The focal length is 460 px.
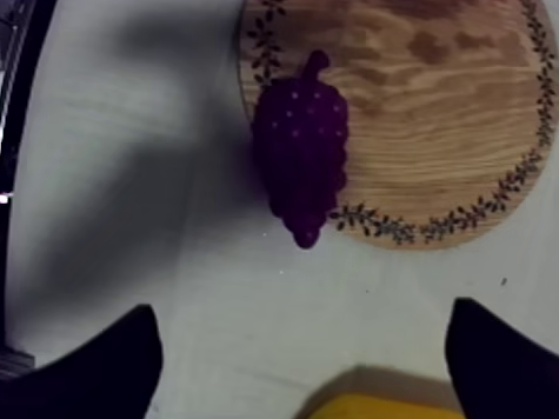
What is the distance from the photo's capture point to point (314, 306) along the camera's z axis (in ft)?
1.185

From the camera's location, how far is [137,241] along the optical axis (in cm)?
32.5

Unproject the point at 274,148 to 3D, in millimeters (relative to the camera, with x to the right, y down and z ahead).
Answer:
(-3, -39, 294)

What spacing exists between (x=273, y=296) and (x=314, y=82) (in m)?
0.165

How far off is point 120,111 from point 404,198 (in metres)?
0.225

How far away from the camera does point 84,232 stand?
31.6 centimetres

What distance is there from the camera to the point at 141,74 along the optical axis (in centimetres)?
30.4

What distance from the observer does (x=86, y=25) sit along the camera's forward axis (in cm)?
28.9

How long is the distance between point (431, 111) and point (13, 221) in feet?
1.111

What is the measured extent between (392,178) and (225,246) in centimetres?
13.9

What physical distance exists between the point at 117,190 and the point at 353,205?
0.176 m

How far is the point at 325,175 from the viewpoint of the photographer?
0.958 feet

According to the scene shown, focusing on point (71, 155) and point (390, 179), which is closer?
point (71, 155)

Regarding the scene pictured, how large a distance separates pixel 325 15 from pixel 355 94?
2.57 inches

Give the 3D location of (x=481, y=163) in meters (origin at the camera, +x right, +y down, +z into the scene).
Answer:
(0.173, -0.041, 0.365)

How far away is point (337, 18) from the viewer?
324 mm

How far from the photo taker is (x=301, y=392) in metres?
0.374

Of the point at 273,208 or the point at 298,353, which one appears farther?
the point at 298,353

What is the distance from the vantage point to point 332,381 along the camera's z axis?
1.241 feet

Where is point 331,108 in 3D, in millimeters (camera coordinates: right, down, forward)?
(32, -64, 284)

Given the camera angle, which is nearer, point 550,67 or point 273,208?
point 273,208
